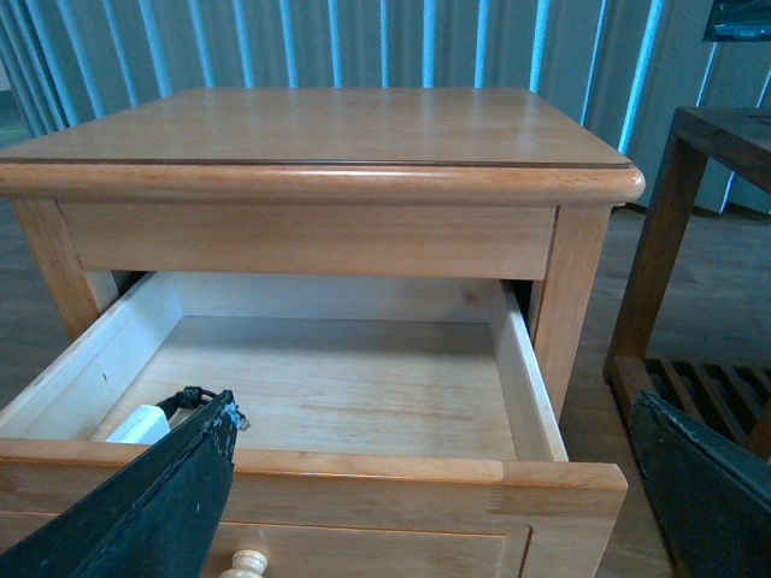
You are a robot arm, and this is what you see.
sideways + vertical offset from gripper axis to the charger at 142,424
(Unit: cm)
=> 17.9 to the left, 17.5 down
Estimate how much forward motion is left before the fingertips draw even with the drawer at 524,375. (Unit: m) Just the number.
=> 0.186
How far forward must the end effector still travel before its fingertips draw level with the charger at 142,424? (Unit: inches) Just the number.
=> 6.5
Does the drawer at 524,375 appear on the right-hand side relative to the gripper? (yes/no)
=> yes
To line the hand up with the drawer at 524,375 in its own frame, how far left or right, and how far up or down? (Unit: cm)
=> 8.8 to the right, 14.6 down
